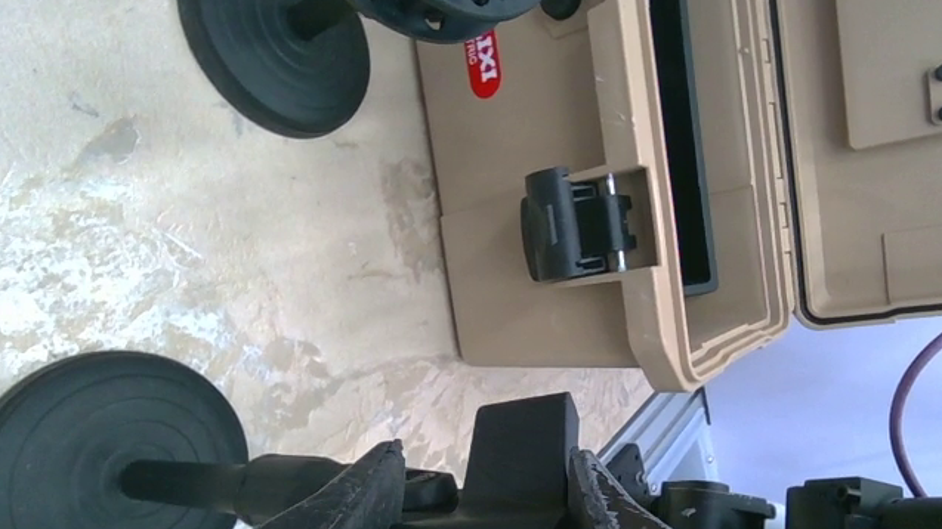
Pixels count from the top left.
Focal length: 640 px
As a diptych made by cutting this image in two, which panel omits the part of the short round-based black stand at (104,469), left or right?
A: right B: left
A

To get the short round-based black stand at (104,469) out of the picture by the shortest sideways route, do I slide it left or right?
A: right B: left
B

